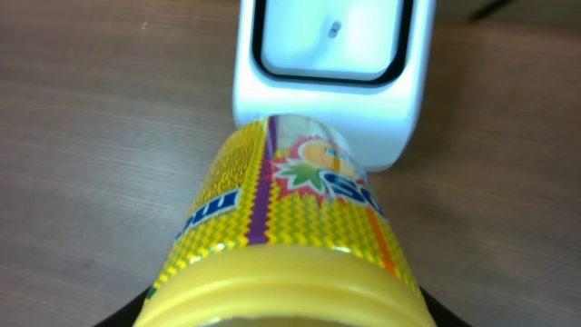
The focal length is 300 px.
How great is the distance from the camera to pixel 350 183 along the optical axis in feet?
0.26

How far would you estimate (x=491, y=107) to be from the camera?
0.597 feet

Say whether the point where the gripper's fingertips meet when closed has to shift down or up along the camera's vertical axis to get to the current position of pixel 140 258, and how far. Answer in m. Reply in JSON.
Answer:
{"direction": "down", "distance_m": 0.029}

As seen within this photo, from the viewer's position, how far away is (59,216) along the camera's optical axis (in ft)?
0.69

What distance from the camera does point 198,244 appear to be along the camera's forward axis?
62mm

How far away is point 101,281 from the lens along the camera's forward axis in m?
0.20

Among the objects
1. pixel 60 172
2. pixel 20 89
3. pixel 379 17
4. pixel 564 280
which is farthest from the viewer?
pixel 20 89

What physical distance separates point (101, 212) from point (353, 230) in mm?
207

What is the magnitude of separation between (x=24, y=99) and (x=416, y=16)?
0.30 m

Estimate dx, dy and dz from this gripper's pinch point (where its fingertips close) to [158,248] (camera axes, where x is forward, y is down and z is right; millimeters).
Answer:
(100, 22, -86)

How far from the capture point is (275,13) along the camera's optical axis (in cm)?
13.9

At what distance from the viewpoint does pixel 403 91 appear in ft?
0.43

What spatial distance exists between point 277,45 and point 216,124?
87mm

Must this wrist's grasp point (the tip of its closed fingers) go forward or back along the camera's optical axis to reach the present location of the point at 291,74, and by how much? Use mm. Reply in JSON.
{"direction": "forward", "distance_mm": 46}

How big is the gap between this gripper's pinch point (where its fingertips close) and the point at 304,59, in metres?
0.10

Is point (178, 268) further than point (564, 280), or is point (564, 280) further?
point (564, 280)

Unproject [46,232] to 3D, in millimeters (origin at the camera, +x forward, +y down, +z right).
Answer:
(211, 50, -174)

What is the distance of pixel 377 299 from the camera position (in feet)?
0.17

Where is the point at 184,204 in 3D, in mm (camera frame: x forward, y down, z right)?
(199, 29, -70)

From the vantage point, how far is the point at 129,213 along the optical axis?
204 mm

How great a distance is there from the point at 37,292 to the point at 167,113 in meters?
0.15

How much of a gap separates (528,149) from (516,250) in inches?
2.35

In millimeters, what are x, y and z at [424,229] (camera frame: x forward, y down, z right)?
(173, 39, 80)

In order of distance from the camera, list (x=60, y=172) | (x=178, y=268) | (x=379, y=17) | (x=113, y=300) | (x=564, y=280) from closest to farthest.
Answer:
(x=178, y=268) < (x=379, y=17) < (x=564, y=280) < (x=113, y=300) < (x=60, y=172)

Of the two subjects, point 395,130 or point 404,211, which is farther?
point 404,211

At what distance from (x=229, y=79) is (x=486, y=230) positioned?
19.2 cm

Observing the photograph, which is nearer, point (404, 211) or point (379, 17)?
point (379, 17)
